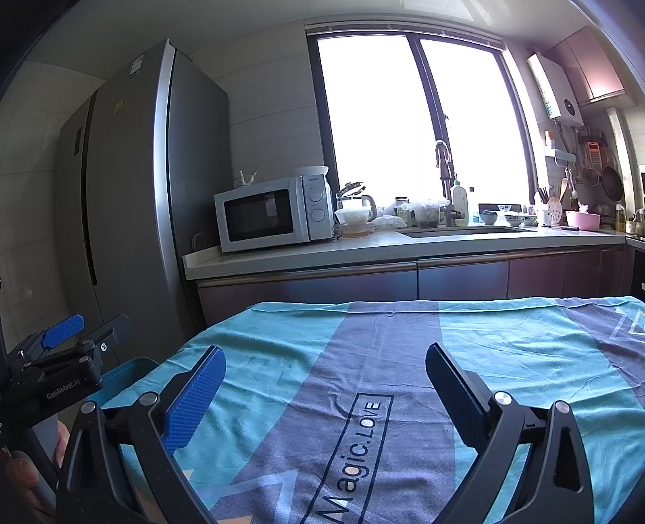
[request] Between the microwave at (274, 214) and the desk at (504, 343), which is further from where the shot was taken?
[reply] the microwave
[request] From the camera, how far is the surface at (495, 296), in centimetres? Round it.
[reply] approx. 68 centimetres
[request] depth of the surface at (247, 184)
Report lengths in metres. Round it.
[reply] approx. 1.06 metres
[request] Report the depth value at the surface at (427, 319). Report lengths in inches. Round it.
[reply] approx. 15 inches
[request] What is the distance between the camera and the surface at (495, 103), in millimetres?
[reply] approx. 1042 millimetres
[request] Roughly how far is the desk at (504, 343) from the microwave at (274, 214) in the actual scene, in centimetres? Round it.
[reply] approx. 82 centimetres
